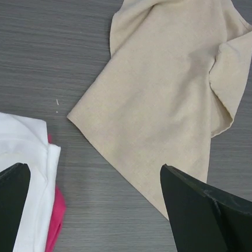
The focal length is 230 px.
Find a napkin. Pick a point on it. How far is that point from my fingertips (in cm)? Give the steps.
Where the fingertips would meet: at (94, 169), depth ≈ 14.9 cm
Napkin: at (169, 99), depth ≈ 42.9 cm
Forward = object depth − fingertip depth = 42.9 − 14.9 = 28.0 cm
Right of the fingertips ≈ 13.4 cm
Down from the fingertips ≈ -9.7 cm
Distance = √(forward² + right² + down²) = √(28.0² + 13.4² + (-9.7)²) = 32.5 cm
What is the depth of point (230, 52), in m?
0.458
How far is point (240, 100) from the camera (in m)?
0.455
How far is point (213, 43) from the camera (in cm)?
47.4
